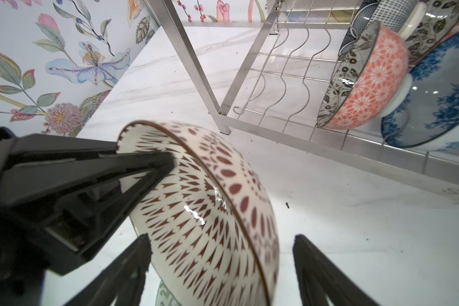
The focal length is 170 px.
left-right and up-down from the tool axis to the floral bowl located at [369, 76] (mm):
right 141, then up 70
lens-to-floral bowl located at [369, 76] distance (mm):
160
